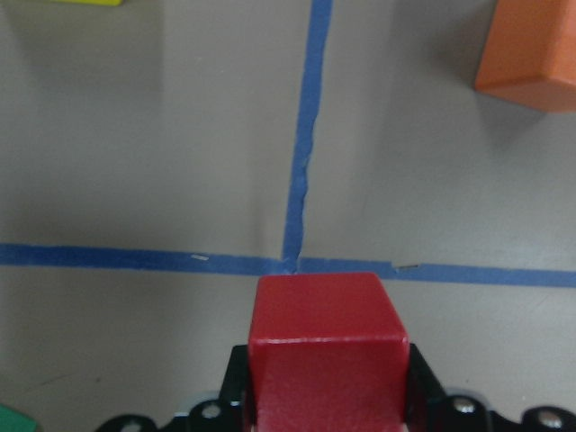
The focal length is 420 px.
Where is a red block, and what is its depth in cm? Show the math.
Pixel: (328, 346)
Endpoints: (248, 352), (408, 352)
Size in the image = 408 − 248 = 160 px
Physical size ≈ 4.8 cm
Distance = focal length × physical size ÷ size in the image = 420 × 4.8 ÷ 160 = 12.6 cm
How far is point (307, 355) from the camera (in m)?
0.12
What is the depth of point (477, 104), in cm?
20.9
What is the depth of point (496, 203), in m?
0.22
